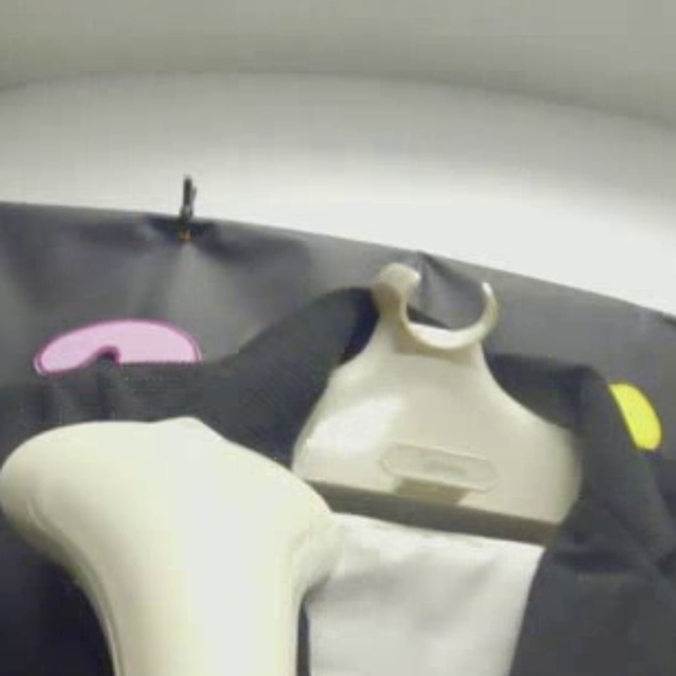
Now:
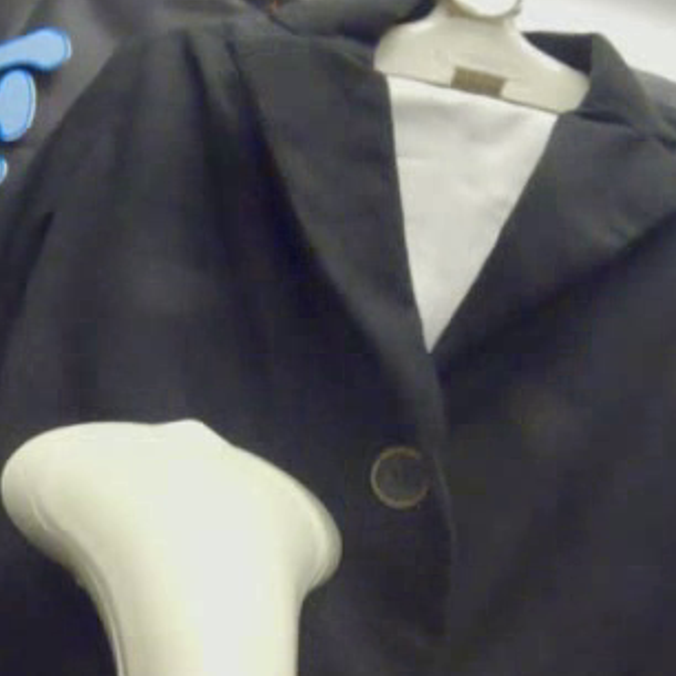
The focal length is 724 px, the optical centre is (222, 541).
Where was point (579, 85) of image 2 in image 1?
[564, 456]
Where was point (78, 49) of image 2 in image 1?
out of view
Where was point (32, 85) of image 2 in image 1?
out of view
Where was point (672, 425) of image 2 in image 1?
out of view
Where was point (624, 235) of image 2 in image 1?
out of view
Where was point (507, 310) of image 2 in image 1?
out of view
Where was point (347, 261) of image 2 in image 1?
out of view
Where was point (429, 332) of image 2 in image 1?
out of view
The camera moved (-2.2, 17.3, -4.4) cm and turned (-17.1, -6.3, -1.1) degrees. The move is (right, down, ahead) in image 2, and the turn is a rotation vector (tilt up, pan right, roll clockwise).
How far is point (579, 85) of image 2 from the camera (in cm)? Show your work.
Same point in image 1: (564, 456)
Lens distortion: too large to triangulate
Estimated depth ≈ 28.0 cm
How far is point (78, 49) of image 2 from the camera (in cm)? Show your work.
Same point in image 1: out of view, so can't triangulate
Estimated depth ≈ 76.7 cm
